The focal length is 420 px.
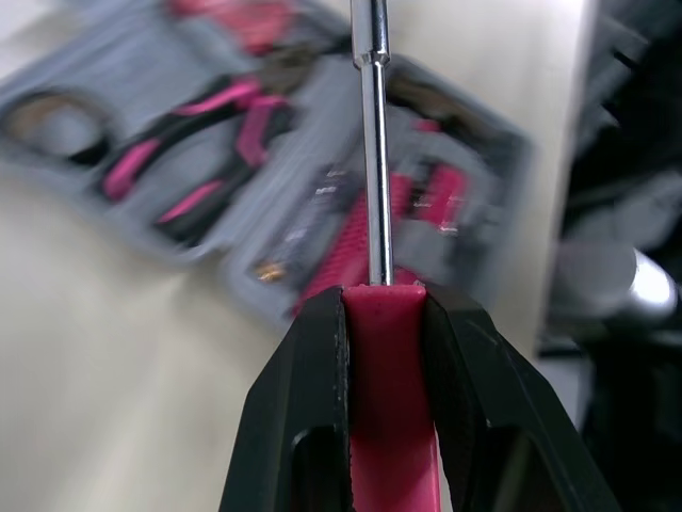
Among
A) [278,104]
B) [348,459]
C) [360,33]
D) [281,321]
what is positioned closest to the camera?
[348,459]

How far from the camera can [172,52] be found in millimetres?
215

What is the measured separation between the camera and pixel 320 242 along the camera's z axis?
19.2cm

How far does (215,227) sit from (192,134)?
0.179ft

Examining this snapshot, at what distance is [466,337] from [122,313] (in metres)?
0.16

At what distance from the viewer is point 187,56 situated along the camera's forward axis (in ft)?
0.71

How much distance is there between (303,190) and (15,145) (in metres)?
0.12

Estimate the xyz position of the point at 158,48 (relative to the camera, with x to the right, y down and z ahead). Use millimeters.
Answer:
(-96, -107, 213)

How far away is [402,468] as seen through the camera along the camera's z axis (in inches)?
3.23

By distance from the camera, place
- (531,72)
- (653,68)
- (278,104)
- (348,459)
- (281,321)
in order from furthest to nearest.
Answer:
(653,68) > (531,72) > (278,104) > (281,321) > (348,459)

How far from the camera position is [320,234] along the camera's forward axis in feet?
0.63

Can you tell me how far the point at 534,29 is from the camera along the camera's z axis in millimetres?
373

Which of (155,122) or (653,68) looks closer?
(155,122)

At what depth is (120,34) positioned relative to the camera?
21.0cm

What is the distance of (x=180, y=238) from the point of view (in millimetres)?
168

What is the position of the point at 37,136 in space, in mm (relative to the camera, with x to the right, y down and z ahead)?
(-127, -50, 171)

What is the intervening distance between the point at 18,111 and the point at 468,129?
9.01 inches

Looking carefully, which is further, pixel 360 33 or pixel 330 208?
pixel 330 208

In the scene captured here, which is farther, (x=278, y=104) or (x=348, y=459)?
(x=278, y=104)

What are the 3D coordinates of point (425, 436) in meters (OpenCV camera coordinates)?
(0.016, 0.036, 0.082)

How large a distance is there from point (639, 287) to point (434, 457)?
34.2cm

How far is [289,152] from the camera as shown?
202mm
